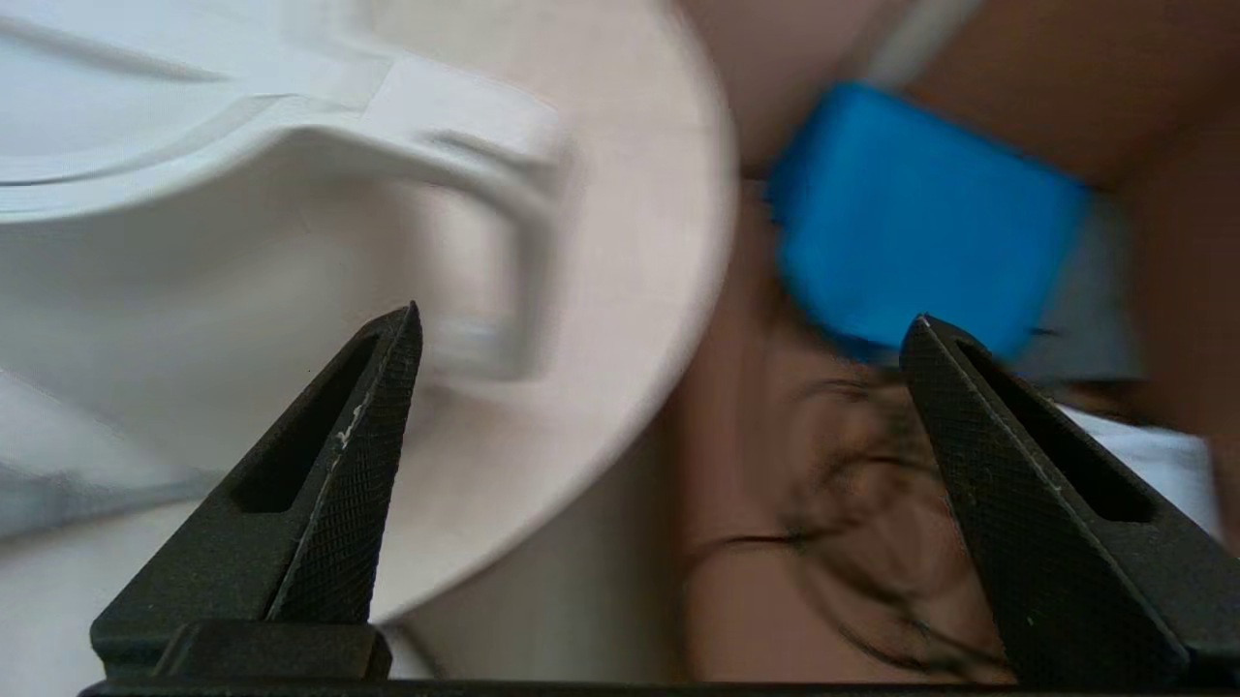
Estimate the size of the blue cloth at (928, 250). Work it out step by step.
True size ≈ 32.2 cm
Opposite edges: (769, 181), (1043, 301)
Size in pixels = √((1043 − 769)² + (301 − 181)²) = 299 px
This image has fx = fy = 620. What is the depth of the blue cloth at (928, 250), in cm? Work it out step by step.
Depth = focal length × true size / size in pixels = 620 × 32.2 / 299 = 66.8 cm
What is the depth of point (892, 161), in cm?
60.2
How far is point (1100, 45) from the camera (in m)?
0.563
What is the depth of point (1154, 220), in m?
0.664
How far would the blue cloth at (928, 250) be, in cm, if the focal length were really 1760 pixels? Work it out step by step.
Depth = focal length × true size / size in pixels = 1760 × 32.2 / 299 = 189.5 cm
